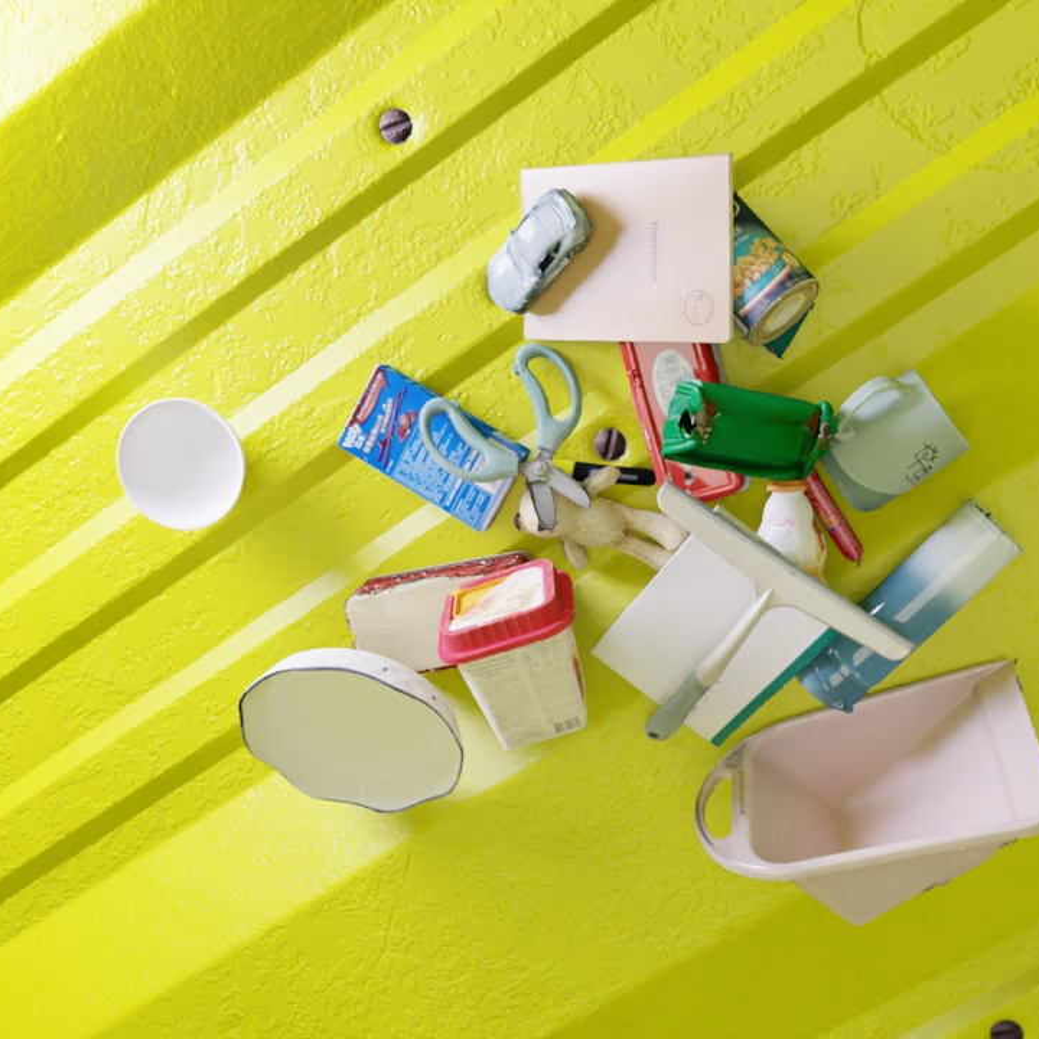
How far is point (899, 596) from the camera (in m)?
1.109
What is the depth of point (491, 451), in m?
1.133
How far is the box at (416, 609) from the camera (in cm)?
119.0
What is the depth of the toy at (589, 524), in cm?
116.3
